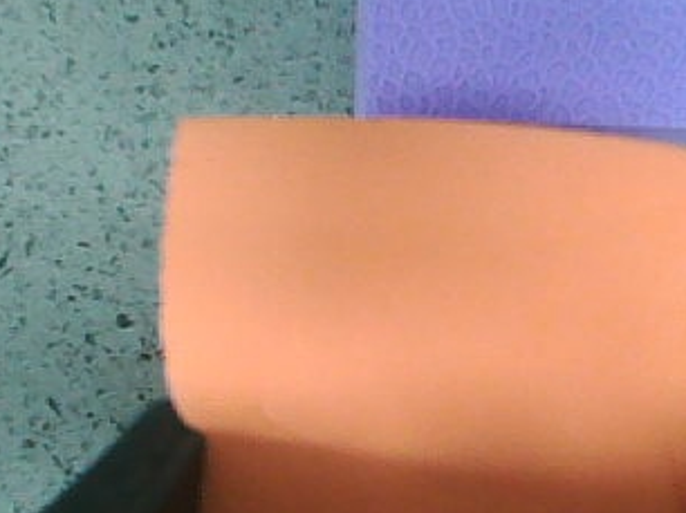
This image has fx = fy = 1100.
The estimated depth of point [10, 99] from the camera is 24.4 cm.
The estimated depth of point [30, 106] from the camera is 24.4 cm.
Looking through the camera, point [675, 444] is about 10.4 cm away.
